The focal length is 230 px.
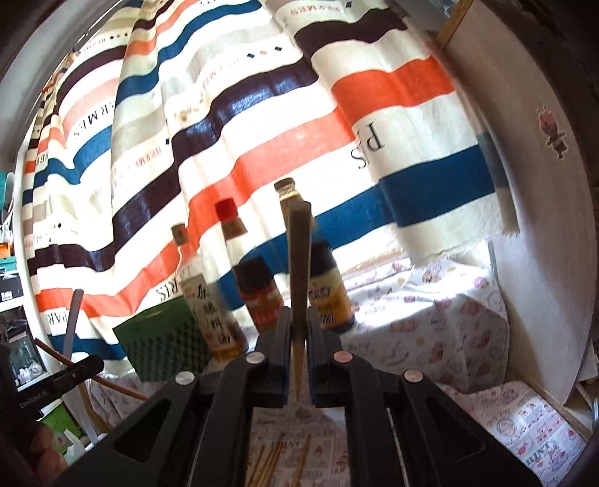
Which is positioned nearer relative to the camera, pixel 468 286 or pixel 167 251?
pixel 468 286

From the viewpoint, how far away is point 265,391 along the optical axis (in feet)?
0.217

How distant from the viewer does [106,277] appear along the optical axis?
410 mm

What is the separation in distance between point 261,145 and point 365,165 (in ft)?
0.543

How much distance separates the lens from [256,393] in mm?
66

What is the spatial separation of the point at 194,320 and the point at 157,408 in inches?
15.12

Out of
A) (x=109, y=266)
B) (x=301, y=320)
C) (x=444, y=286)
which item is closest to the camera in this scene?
(x=301, y=320)

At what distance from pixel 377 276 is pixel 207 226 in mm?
325

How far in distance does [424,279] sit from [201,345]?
430 mm

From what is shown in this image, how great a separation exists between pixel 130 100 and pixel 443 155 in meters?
0.602

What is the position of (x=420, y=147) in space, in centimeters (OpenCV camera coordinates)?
(14.4, -12.3, 22.0)

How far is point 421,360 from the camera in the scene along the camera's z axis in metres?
0.299

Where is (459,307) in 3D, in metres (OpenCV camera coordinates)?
(0.244, 0.082, 0.276)

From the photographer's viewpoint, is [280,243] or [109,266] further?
[109,266]

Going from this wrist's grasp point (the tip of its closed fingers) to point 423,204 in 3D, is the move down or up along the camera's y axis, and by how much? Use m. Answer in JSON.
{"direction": "up", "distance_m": 0.092}

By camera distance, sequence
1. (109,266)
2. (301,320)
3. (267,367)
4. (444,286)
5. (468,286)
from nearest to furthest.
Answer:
(267,367)
(301,320)
(468,286)
(444,286)
(109,266)

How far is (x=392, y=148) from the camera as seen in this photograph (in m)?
0.227

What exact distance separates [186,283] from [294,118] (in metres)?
0.327

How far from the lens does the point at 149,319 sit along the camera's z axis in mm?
316

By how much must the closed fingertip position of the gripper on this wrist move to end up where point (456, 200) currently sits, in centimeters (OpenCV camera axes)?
(19.0, -9.9, 9.4)

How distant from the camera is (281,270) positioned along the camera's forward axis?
383 millimetres

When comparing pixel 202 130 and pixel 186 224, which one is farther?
pixel 186 224

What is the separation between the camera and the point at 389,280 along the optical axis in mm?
407

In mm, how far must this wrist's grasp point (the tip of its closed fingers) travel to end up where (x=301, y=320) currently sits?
29

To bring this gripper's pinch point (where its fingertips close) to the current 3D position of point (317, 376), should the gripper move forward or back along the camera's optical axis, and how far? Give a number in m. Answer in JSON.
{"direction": "back", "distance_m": 0.057}

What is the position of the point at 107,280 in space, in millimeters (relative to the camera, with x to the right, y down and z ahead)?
(-455, 65, 407)

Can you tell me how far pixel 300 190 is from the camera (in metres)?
0.344
